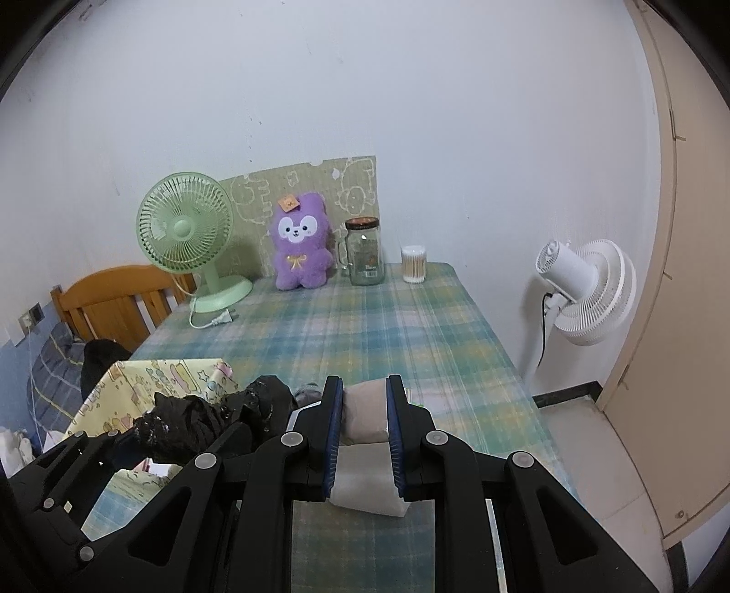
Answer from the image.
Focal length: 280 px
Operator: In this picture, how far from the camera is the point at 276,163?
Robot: About 58.9 centimetres
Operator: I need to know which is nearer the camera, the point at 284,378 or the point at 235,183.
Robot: The point at 284,378
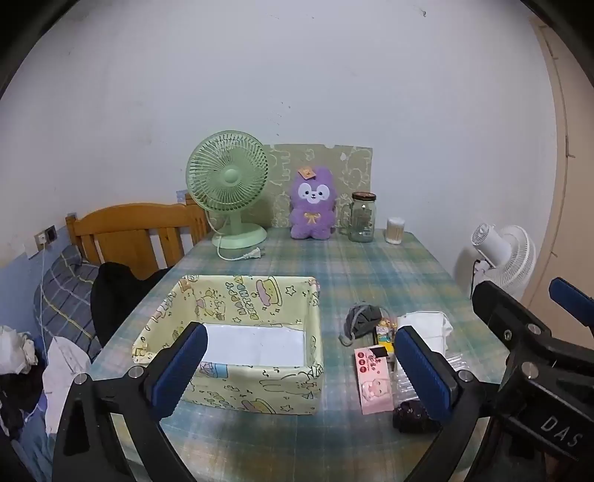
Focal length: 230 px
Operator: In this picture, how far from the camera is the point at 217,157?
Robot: About 48.7 centimetres
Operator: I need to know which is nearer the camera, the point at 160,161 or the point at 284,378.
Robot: The point at 284,378
